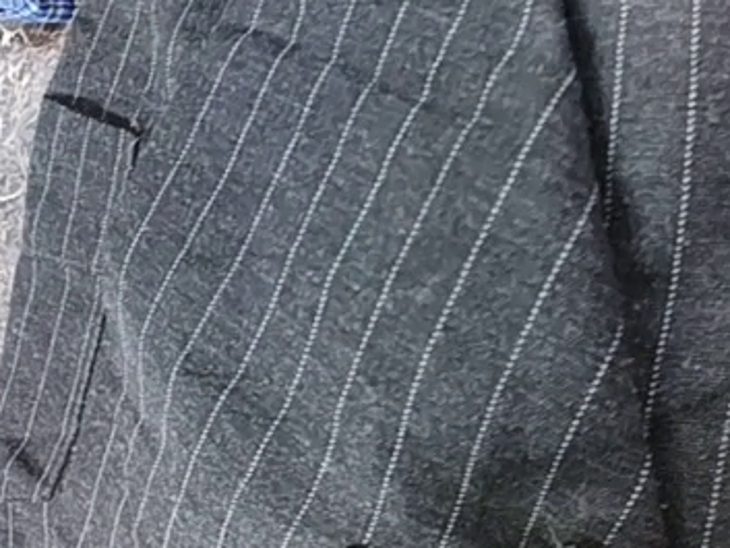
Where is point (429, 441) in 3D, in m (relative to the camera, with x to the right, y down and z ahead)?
(0.009, 0.026, 0.106)

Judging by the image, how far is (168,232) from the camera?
0.475ft

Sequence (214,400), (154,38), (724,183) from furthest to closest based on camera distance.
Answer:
1. (154,38)
2. (214,400)
3. (724,183)

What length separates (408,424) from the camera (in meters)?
0.108

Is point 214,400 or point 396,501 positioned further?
point 214,400

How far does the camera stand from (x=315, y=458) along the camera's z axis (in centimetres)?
11.8

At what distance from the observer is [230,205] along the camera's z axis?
0.137 meters

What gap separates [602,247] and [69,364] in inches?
5.45

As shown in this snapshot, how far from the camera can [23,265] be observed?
7.17 inches

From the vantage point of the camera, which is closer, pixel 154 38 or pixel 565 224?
pixel 565 224

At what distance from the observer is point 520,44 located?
10.1 centimetres

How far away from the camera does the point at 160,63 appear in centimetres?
15.3

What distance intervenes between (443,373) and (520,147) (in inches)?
1.40

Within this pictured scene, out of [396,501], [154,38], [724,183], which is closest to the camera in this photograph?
[724,183]

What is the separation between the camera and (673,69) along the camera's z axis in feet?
0.300

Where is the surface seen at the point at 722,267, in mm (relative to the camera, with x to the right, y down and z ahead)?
(49, 0, 90)

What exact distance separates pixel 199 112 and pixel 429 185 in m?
0.059

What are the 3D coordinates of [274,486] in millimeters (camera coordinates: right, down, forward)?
(-17, 38, 123)

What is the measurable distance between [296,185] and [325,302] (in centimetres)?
2.3

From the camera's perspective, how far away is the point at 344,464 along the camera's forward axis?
4.54 inches
